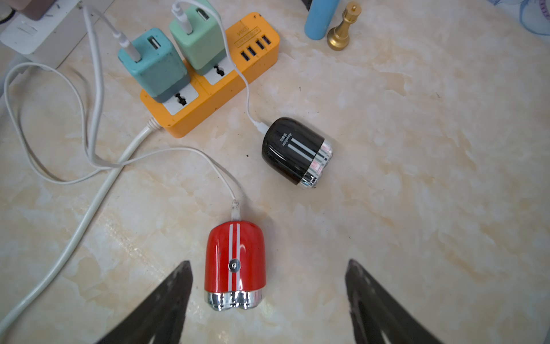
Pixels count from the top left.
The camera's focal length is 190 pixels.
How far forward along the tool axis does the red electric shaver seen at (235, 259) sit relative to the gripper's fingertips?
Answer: Around 5.5 centimetres.
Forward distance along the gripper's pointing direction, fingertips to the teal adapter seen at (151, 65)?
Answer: Around 10.8 centimetres.
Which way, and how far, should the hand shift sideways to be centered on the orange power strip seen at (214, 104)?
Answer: Left 6.4 centimetres.
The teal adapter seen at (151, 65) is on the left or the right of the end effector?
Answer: Left.
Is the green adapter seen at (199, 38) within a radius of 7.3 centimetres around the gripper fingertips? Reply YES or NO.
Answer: NO.
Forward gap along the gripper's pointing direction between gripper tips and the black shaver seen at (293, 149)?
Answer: Around 12.0 centimetres.
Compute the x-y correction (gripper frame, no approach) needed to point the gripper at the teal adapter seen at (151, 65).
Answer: Left 9.5 centimetres, up 8.6 centimetres.
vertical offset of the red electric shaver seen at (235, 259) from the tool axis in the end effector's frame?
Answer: Down 5.9 centimetres.
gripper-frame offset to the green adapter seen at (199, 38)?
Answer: Left 6.0 centimetres, up 10.5 centimetres, forward 12.8 centimetres.
